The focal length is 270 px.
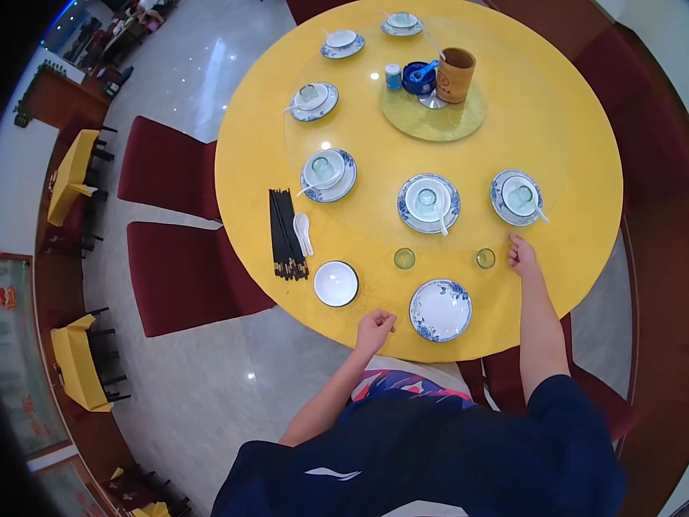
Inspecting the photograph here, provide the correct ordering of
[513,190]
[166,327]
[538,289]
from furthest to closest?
[166,327]
[513,190]
[538,289]

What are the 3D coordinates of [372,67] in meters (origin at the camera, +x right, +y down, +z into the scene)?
(0.069, -0.660, 0.735)

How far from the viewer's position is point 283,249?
2.512 ft

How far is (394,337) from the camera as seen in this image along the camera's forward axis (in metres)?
0.68

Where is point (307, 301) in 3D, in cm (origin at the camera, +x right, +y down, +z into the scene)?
(-10.8, 12.2, 74.6)

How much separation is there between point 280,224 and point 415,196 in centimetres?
39.8

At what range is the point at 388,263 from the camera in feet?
2.29

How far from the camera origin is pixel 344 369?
0.50 m

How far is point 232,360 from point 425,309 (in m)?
1.53

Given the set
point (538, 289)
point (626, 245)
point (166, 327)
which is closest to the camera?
point (538, 289)

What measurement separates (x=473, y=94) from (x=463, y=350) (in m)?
0.77

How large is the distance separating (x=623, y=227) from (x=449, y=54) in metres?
1.76

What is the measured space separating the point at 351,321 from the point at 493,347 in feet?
1.36

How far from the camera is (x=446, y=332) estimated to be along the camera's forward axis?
63.4 cm

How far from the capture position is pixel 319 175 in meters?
0.68

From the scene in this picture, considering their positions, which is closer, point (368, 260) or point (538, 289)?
point (538, 289)

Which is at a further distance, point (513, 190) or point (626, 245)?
point (626, 245)

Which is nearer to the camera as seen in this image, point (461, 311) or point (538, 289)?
point (538, 289)

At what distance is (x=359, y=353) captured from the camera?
0.52 meters

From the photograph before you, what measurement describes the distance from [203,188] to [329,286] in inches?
34.93

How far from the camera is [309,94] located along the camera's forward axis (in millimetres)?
714

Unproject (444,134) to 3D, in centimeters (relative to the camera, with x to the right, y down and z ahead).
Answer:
(27.2, -35.9, 65.4)

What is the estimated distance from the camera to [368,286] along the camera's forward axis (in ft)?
2.32
